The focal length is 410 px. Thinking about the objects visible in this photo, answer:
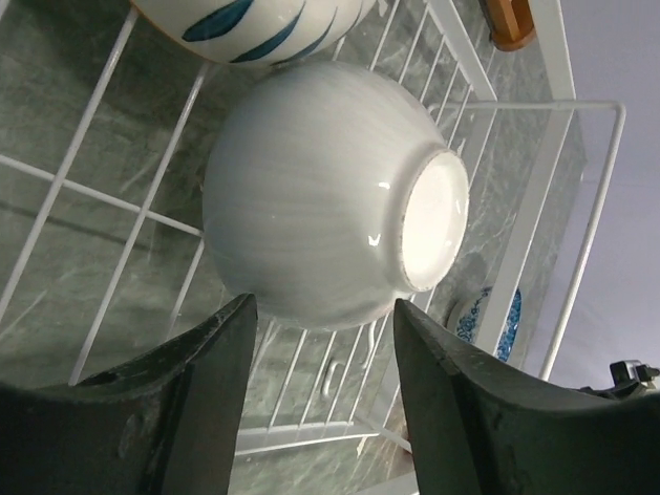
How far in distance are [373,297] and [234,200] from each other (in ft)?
0.196

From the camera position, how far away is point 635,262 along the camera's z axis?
2.772ft

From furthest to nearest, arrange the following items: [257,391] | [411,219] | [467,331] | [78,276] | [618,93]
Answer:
[618,93], [467,331], [257,391], [78,276], [411,219]

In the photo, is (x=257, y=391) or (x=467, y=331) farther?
(x=467, y=331)

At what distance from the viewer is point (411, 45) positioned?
310 mm

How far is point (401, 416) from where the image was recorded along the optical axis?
0.436m

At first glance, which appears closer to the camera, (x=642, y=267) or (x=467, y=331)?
(x=467, y=331)

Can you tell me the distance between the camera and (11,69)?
0.451ft

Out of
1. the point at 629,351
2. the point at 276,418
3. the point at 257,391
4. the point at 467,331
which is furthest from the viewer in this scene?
the point at 629,351

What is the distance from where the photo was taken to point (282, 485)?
0.991 ft

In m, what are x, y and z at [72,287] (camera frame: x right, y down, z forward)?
(-0.105, 0.016, 0.165)

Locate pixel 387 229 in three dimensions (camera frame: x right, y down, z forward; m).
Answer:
(0.019, -0.006, 0.135)

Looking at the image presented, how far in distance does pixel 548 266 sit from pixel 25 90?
0.894 m

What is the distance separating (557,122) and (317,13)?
225 millimetres

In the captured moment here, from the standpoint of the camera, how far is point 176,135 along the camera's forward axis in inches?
6.99

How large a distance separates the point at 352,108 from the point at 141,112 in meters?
0.094

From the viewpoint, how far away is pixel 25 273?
0.498ft

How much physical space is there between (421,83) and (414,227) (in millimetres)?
232

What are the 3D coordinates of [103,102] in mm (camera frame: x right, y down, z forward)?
(-89, -57, 161)

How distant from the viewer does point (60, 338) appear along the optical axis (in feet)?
0.543

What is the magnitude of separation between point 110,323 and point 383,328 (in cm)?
23.9

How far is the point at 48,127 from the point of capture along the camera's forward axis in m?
0.149

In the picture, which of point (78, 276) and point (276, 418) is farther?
point (276, 418)
